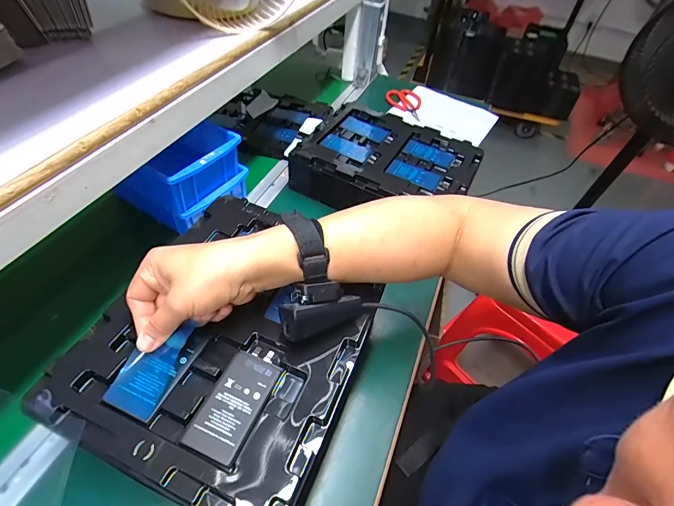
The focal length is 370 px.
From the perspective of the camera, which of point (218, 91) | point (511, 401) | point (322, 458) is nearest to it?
point (511, 401)

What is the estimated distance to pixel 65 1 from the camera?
396 millimetres

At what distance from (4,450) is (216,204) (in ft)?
1.049

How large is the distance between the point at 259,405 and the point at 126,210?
18.77 inches

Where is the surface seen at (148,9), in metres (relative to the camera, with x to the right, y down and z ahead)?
(-0.260, -0.336, 0.513)

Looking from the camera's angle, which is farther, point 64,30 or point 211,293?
point 64,30

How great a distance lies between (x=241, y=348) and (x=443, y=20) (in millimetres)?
2269

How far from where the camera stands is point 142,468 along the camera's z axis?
0.852 feet

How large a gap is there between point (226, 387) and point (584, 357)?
26.2 centimetres

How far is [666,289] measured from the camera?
202 millimetres

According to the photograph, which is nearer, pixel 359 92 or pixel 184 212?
pixel 184 212

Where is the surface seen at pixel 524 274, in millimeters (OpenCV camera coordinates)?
(149, 17, 296)

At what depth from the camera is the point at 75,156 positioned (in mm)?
310

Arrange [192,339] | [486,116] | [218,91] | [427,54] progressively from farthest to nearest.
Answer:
[427,54], [486,116], [218,91], [192,339]

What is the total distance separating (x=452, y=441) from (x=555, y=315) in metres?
0.170

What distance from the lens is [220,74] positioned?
44.5cm

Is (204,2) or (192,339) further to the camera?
(204,2)

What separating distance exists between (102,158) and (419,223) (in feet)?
0.960

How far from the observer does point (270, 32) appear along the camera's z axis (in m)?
0.511

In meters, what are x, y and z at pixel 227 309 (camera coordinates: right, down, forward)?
(-0.095, 0.049, 0.324)

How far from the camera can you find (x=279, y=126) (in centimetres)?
75.9

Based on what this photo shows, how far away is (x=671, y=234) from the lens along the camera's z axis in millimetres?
216

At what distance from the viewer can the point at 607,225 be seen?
254 mm
